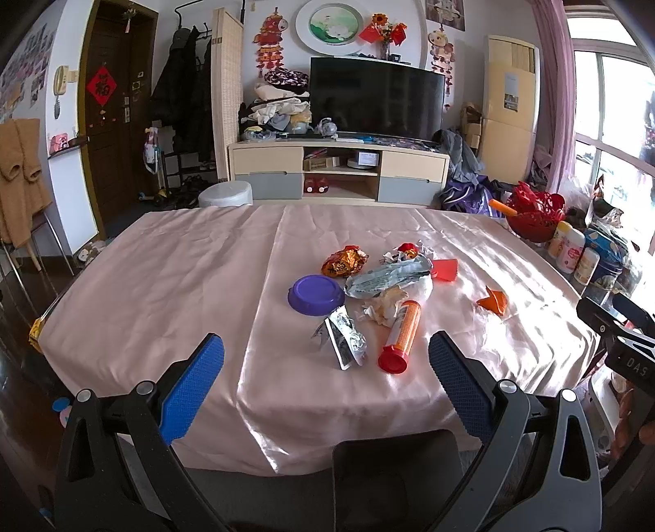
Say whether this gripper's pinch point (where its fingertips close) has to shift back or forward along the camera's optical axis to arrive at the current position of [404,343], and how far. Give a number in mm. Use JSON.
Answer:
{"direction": "forward", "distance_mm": 108}

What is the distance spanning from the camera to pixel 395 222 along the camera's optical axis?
56.7 cm

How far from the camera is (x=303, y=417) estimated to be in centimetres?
21.1

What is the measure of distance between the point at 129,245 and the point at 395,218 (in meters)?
0.634

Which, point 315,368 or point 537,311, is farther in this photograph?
point 537,311

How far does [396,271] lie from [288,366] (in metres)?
0.183

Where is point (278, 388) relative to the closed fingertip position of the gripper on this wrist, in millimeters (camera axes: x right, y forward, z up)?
(-47, 87, -86)

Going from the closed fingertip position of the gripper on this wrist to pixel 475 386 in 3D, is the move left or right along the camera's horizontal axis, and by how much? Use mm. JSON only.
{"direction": "right", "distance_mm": 50}

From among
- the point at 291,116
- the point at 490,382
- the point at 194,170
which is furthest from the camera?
the point at 194,170

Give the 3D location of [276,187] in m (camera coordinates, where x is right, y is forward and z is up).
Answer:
(-0.343, 1.588, 0.499)

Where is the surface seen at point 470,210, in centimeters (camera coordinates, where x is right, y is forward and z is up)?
(95.8, 148.0, 35.9)

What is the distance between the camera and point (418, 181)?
156.7cm

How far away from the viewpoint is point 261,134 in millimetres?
1553

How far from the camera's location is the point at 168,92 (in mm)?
1357

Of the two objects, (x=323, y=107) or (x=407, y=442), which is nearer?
(x=407, y=442)

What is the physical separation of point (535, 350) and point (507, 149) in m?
1.935

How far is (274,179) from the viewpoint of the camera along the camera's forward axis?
1.556m

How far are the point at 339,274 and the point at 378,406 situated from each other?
0.202 m

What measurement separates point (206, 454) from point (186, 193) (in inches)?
79.44

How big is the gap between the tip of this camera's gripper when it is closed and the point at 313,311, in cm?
17.8

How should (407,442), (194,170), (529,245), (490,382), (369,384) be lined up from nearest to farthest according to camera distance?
(490,382) → (369,384) → (407,442) → (529,245) → (194,170)

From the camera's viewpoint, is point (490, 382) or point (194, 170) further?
point (194, 170)

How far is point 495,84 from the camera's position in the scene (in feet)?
4.120

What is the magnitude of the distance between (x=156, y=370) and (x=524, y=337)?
465 millimetres

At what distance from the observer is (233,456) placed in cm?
26.0

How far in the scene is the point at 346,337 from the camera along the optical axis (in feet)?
0.772

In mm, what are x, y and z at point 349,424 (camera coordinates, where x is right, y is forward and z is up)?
(22, 227, -171)
